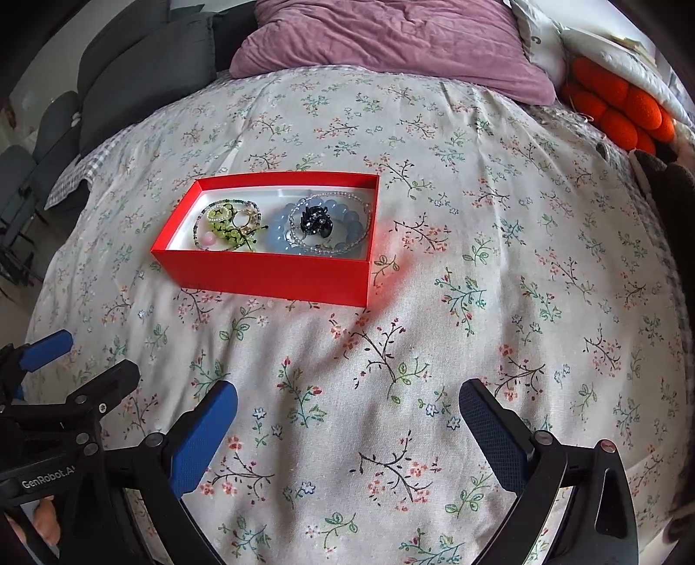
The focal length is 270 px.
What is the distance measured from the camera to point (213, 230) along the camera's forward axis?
19.8 cm

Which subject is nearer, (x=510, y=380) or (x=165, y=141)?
(x=510, y=380)

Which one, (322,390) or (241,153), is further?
(241,153)

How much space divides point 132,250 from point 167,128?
33.6 centimetres

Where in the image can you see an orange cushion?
(621, 113)

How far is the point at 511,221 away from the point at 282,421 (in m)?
0.284

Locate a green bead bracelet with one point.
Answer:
[226, 224]

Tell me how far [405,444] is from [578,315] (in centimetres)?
19.5

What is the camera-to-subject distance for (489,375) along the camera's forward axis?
6.80 inches

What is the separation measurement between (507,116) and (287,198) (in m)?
0.377

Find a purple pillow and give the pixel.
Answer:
[391,39]

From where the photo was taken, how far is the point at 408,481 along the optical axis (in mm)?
141

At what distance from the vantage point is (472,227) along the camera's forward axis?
231 mm

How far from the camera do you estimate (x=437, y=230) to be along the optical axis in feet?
0.763

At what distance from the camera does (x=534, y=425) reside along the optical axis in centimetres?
14.5

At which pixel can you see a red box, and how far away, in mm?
(269, 273), 180 mm

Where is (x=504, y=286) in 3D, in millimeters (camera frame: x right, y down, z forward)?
(135, -17, 205)

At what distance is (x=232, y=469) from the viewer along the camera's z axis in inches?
5.92

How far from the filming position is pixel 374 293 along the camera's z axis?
0.687ft

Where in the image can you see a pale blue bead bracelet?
[278, 237]

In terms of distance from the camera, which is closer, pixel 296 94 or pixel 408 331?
pixel 408 331

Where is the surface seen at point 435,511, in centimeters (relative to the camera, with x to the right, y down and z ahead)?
(5.6, 13.3, 12.9)
